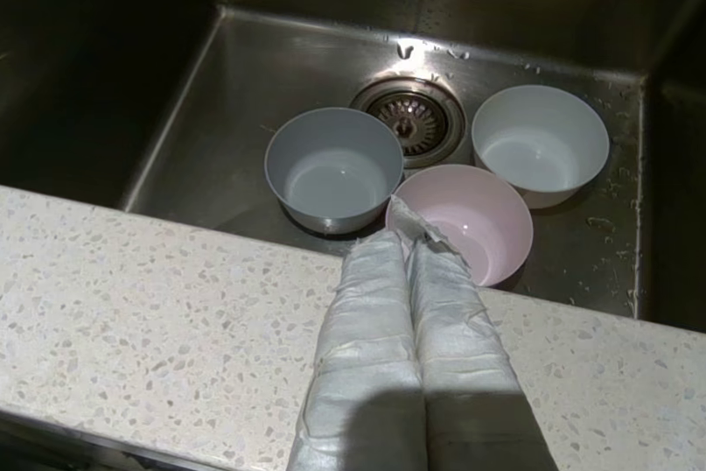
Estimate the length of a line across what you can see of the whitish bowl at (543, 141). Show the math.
Real size ≈ 12.0 cm
Opposite edges: (492, 95), (588, 182)
Apparent size = √((588 − 492)² + (182 − 95)²) = 130 px
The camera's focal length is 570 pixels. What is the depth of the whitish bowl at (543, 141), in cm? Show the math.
Distance = focal length × real size ÷ apparent size = 570 × 12.0 ÷ 130 = 52.6 cm
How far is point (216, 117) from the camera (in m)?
0.557
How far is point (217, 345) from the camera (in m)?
0.226
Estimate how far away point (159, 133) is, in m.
0.543
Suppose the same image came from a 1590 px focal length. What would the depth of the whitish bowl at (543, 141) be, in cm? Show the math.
Distance = focal length × real size ÷ apparent size = 1590 × 12.0 ÷ 130 = 146.8 cm
